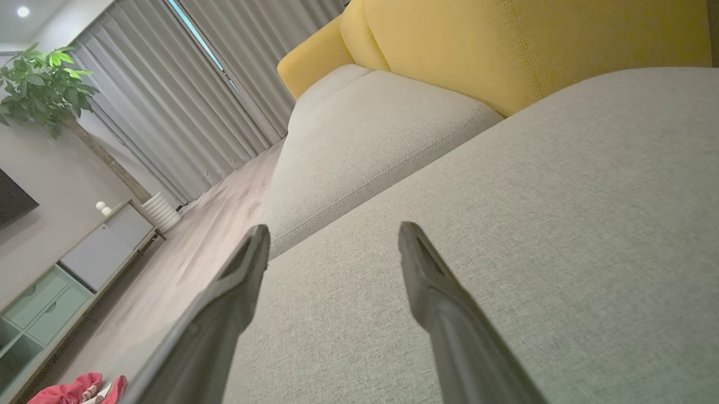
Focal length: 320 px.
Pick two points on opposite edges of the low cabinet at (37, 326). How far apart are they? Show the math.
Physical size ≈ 35.0 cm
Edge pixels: (13, 301), (57, 347)
Size in pixels = √((57 − 13)² + (347 − 301)²) = 64 px
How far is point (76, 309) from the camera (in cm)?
198.2
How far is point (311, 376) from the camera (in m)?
0.25
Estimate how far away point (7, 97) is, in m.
2.55
